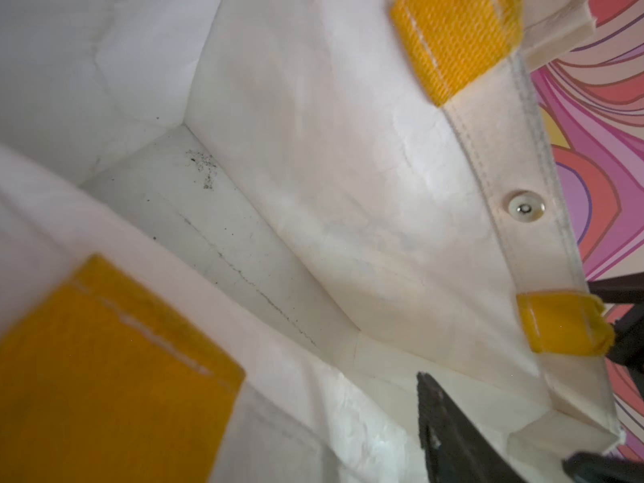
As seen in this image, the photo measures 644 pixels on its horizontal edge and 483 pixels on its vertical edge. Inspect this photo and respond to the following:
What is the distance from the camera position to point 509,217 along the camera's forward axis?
5.41 inches

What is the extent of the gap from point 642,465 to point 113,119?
1.025 ft

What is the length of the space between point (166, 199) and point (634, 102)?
620 mm

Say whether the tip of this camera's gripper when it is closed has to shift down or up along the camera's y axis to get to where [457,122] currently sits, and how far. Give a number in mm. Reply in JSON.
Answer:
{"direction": "up", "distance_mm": 99}

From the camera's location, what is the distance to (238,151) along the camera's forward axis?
0.230 metres

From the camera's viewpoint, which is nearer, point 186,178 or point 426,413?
point 426,413

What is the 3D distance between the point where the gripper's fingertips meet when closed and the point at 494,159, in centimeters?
11.6

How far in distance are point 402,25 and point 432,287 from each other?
169 millimetres

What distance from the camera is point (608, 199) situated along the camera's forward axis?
1.341ft

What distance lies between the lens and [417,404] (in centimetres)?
8.1

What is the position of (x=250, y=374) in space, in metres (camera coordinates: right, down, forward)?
(-0.036, 0.063, 0.140)

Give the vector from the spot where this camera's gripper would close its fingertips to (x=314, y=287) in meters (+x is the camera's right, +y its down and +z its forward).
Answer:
(-0.012, -0.001, 0.212)

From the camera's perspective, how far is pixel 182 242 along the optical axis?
0.230 m

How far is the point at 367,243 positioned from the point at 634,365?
19.0cm

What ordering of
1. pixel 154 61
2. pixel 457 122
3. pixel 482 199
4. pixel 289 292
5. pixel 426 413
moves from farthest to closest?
pixel 289 292 > pixel 154 61 > pixel 482 199 > pixel 457 122 > pixel 426 413

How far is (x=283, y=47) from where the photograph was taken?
0.143 metres

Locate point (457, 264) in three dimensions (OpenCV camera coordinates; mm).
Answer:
(93, 15, 181)

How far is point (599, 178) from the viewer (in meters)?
0.412

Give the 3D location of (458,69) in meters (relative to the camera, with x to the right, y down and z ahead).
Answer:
(0.054, -0.063, 0.103)

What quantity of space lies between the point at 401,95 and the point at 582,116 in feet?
1.632

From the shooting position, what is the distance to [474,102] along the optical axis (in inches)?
4.31

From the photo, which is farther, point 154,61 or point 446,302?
point 446,302

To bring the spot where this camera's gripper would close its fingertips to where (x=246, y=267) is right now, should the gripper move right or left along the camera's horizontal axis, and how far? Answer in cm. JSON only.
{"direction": "left", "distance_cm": 7.6}

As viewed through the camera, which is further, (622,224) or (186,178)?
(622,224)

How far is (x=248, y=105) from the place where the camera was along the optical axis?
7.47 inches

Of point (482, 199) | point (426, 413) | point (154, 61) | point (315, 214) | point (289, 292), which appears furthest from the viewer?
point (289, 292)

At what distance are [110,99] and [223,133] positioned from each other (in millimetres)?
74
